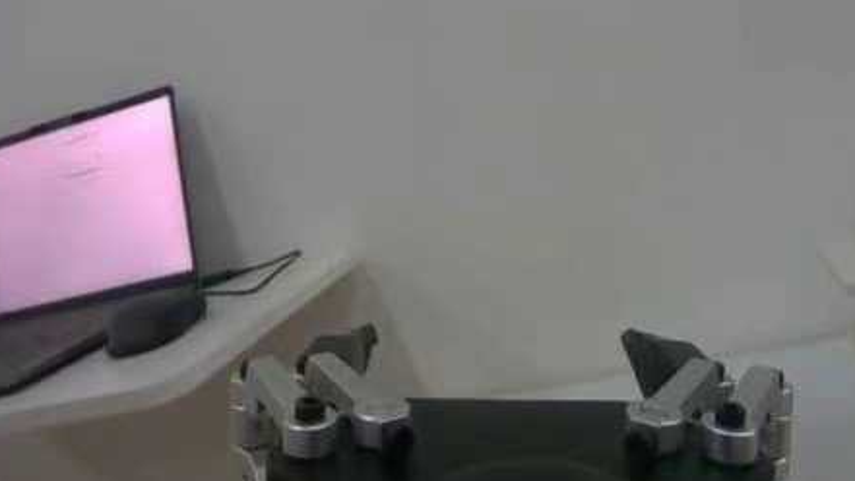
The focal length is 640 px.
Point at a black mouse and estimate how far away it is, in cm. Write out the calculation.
Location: (154, 320)
Endpoints: (107, 336), (206, 303)
Size in the image = √((206 - 107)² + (336 - 303)²) = 104 px
Real size ≈ 9.1 cm
Distance from the camera = focal length × real size / size in the image = 640 × 9.1 / 104 = 56.0 cm
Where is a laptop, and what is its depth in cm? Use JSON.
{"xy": [72, 189], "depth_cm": 79.9}
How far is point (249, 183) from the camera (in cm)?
79.0
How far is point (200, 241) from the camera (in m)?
0.818
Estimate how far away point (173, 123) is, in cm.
76.9
